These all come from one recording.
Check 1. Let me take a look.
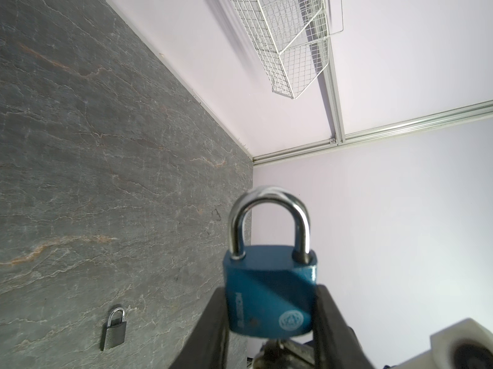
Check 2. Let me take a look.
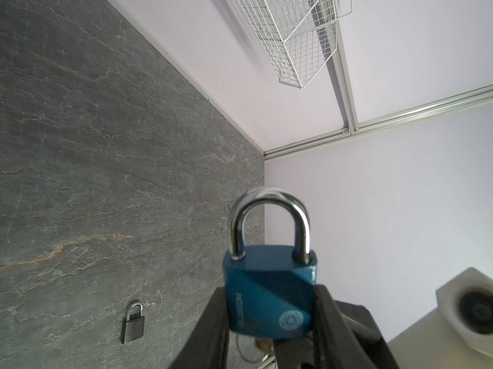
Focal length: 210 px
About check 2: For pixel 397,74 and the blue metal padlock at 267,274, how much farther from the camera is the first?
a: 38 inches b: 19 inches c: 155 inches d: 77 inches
b
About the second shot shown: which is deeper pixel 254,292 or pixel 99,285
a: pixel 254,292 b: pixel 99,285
b
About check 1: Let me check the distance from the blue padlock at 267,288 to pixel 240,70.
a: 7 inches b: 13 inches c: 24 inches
c
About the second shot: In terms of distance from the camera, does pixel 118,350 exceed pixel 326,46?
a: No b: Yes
a
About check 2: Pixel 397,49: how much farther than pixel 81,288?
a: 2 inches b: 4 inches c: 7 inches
c
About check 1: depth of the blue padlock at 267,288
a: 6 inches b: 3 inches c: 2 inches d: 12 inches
b
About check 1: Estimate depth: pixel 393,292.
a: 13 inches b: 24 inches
b
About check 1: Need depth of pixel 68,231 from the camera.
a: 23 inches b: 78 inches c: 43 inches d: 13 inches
d
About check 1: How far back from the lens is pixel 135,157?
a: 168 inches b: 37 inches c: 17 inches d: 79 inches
c
